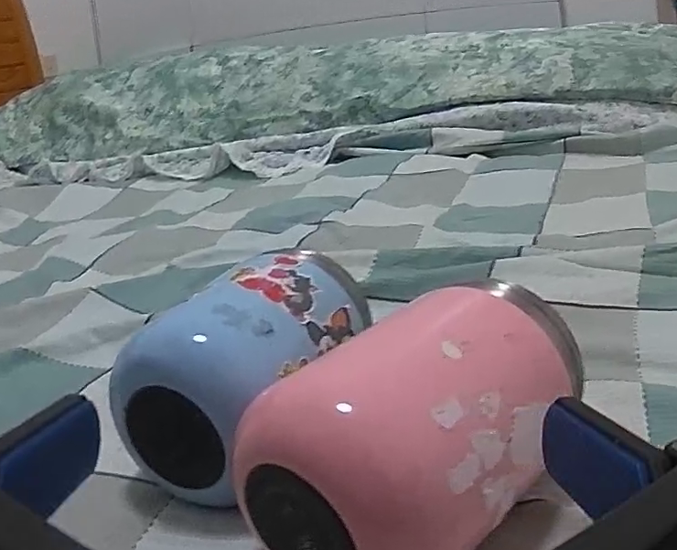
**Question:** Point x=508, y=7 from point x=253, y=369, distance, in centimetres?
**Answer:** 203.3 centimetres.

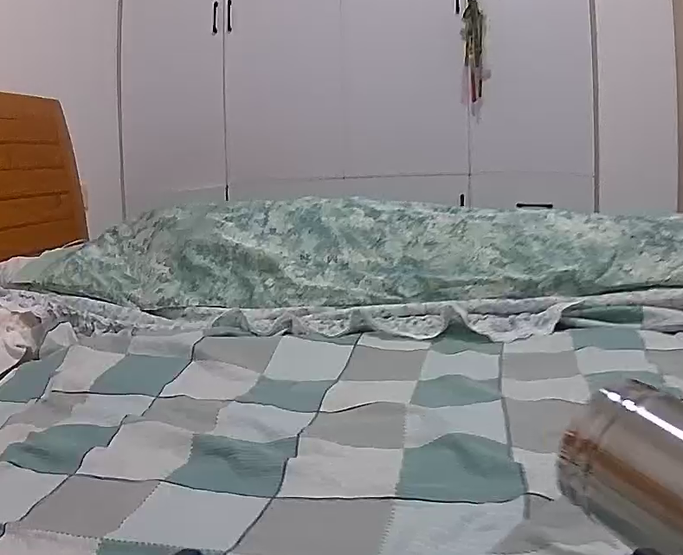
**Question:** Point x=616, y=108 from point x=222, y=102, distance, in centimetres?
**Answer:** 141.8 centimetres.

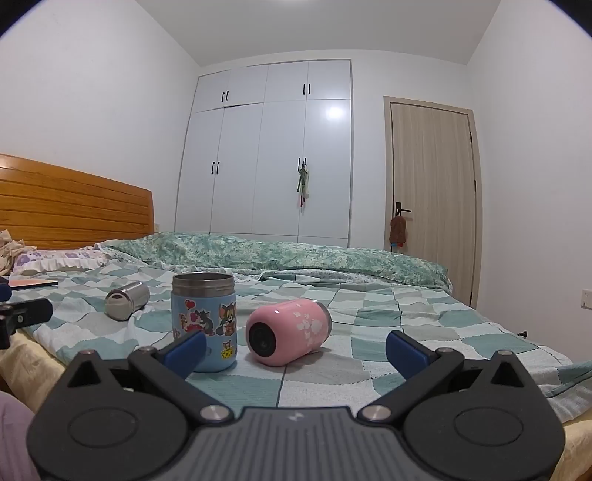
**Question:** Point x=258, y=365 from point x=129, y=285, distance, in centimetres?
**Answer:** 38.4 centimetres.

